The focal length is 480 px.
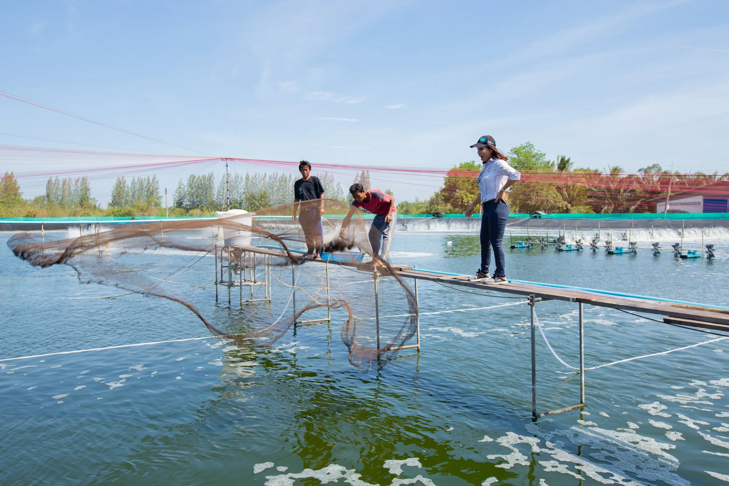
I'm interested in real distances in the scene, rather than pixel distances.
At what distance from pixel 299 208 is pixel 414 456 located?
4.17 meters

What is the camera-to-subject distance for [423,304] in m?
16.8

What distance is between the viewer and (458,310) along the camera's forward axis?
1584 cm

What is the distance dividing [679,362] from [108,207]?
6830 centimetres

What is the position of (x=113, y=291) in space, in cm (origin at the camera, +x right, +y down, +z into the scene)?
(-1075, 207, 2036)

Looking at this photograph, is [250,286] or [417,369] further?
[250,286]

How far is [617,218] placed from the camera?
54.4 metres

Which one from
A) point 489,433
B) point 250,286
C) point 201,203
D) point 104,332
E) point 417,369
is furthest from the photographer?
point 201,203

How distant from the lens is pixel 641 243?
168 feet

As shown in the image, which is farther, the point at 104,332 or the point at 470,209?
the point at 104,332

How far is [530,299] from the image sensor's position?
273 inches

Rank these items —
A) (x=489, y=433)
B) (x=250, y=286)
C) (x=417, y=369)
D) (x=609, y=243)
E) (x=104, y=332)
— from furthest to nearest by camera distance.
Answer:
1. (x=609, y=243)
2. (x=250, y=286)
3. (x=104, y=332)
4. (x=417, y=369)
5. (x=489, y=433)

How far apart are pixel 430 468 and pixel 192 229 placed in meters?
4.83

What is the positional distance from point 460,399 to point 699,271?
26559 millimetres

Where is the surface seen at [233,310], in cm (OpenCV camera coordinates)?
(-442, 229, 1611)

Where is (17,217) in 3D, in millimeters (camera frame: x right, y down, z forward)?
(-30160, -2231, 41469)

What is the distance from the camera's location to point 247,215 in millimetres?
8031

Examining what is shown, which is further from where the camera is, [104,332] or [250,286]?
[250,286]

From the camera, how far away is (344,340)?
7633 mm

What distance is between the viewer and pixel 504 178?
269 inches

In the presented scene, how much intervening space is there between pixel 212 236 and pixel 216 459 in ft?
10.8

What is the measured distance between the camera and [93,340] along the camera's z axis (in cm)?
1230

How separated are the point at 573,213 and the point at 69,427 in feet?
216
